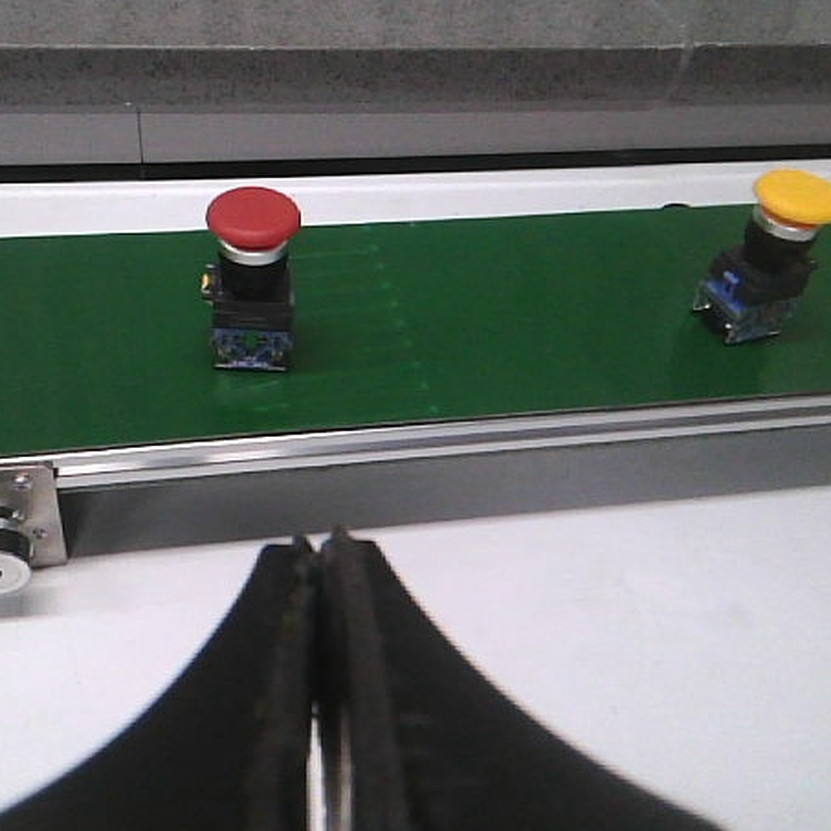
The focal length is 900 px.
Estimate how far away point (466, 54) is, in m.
0.597
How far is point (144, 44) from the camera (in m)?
0.566
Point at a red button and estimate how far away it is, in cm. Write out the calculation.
Pixel: (252, 219)
Edge pixels: (208, 219), (299, 219)
Span in pixels = 299 - 208 = 91 px
Actual span ≈ 3.6 cm
Depth = focal length * actual span / span in pixels = 900 * 3.6 / 91 = 35.6 cm
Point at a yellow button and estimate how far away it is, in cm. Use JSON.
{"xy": [798, 197], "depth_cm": 38.8}
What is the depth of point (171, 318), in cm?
42.2
